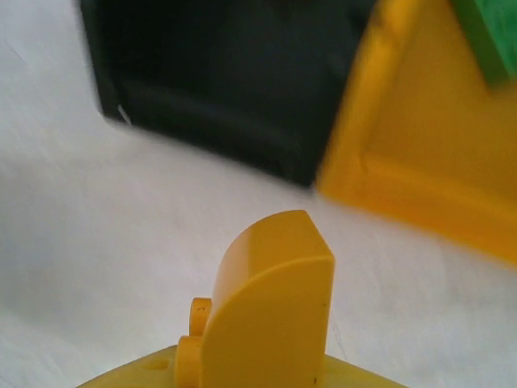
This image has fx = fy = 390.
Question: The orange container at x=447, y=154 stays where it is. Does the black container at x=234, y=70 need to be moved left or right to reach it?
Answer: Right.

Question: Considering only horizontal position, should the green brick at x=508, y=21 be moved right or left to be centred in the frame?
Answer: Left.

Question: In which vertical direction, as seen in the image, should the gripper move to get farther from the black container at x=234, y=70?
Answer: Down.

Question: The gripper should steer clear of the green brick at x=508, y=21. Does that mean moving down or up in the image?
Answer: Down.

